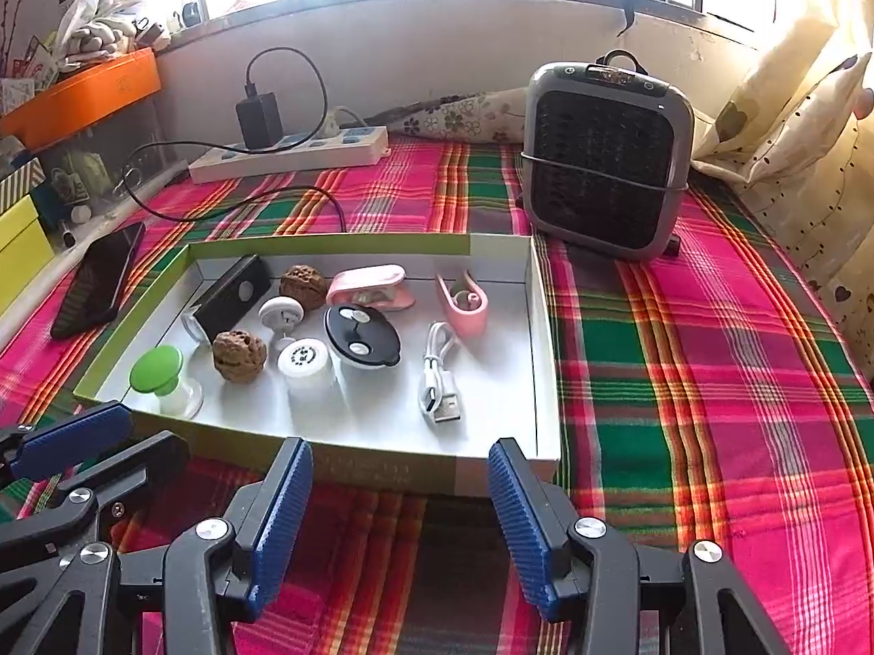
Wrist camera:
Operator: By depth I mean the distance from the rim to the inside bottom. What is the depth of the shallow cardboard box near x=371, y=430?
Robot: 1.3 in
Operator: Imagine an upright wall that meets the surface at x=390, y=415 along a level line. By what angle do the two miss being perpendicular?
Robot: 0°
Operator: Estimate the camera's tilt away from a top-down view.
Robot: 47°
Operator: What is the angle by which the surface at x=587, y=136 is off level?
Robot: 86°
